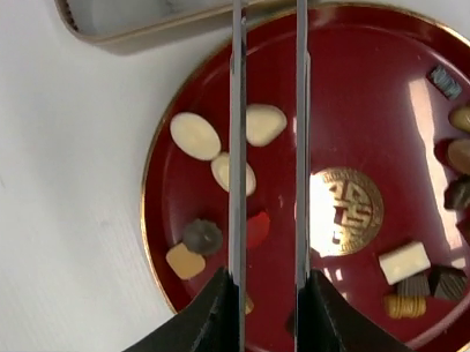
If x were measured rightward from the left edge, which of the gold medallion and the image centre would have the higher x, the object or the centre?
the object

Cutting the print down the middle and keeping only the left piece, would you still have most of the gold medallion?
no

